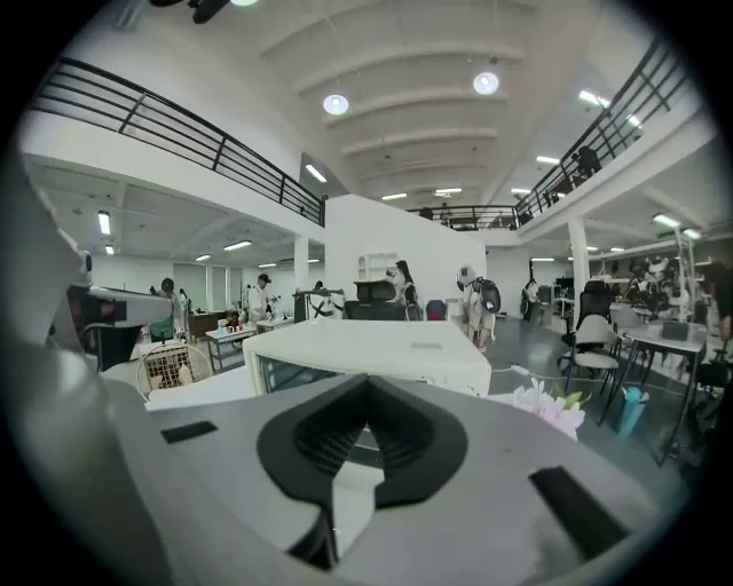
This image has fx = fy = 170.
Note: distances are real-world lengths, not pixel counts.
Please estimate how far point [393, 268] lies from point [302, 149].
Looks like 4.14 metres.
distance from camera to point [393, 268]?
Estimated at 4.04 metres.
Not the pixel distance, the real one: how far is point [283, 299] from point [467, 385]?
About 8.76 metres.
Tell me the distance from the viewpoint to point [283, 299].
Somewhere near 7.87 metres.
